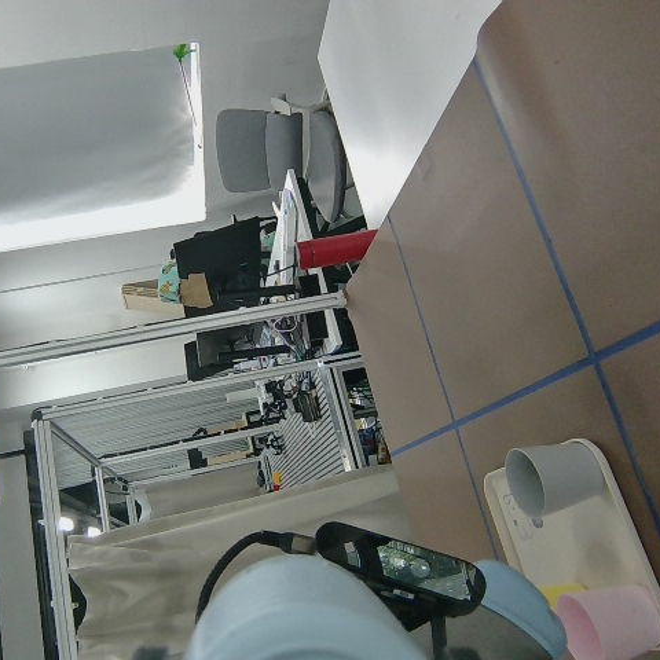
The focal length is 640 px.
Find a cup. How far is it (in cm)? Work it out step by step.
Location: (553, 477)
Edge pixels: (511, 488), (595, 459)
Apparent span = √((595 - 511)² + (488 - 459)²) = 89 px
Real span ≈ 9.4 cm
Depth = focal length · real span / apparent span = 640 · 9.4 / 89 = 67.6 cm
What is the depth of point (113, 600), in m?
1.849
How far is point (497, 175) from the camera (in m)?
0.797
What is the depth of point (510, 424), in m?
0.876
